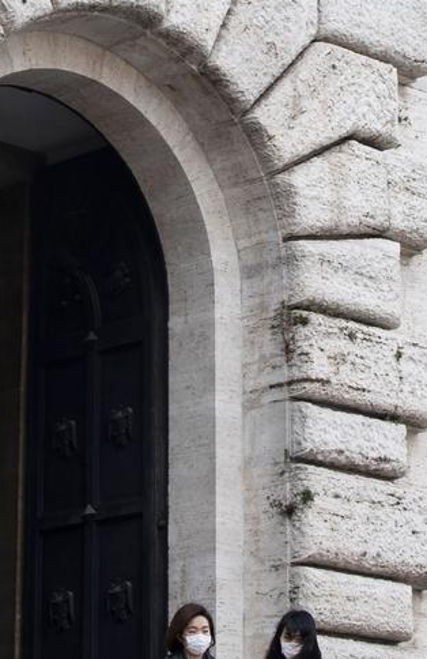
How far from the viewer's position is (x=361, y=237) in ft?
33.1

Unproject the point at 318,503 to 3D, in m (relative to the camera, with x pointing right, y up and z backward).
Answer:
(0.43, -0.71, -9.55)

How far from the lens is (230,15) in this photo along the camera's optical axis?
32.3ft

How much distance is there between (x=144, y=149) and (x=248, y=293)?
30.3 inches

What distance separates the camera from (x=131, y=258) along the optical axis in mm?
10330

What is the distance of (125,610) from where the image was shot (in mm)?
10001

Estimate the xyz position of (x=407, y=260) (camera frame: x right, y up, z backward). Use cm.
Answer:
(87, 31, -1048)

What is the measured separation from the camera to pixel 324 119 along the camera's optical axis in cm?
1005

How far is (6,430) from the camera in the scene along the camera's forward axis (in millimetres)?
11048

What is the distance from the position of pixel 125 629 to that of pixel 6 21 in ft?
8.83

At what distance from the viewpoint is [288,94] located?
9.97 meters

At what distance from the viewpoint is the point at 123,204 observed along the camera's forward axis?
1043 centimetres

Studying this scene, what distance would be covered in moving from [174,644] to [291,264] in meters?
2.12

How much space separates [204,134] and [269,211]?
1.45 feet

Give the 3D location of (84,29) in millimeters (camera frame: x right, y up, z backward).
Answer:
(-536, 1251, -9689)

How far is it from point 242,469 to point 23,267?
1.91 meters

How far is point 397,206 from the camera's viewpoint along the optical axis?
10287 mm

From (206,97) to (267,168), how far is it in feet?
1.31
